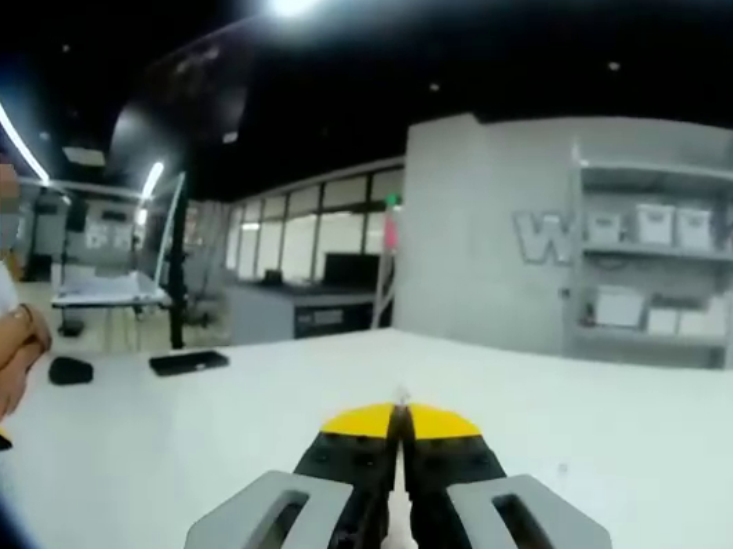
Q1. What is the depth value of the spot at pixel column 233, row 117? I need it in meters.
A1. ~0.436 m

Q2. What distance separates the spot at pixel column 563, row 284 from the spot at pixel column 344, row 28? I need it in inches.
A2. ~106.3 in

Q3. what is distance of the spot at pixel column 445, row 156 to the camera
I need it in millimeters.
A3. ~2669 mm

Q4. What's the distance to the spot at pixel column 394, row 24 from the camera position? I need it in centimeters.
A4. ~154.0 cm

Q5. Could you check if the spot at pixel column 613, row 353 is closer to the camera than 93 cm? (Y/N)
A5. N

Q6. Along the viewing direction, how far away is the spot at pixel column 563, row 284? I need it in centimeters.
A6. ~200.9 cm

